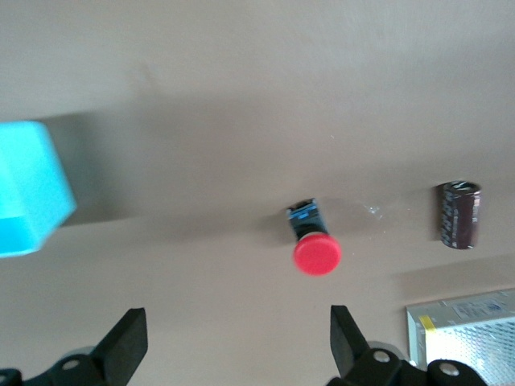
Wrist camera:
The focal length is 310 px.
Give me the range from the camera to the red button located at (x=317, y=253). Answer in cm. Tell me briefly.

Looks like 24.7 cm.

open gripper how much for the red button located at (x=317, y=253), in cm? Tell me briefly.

About 3.7 cm, judging by the image.

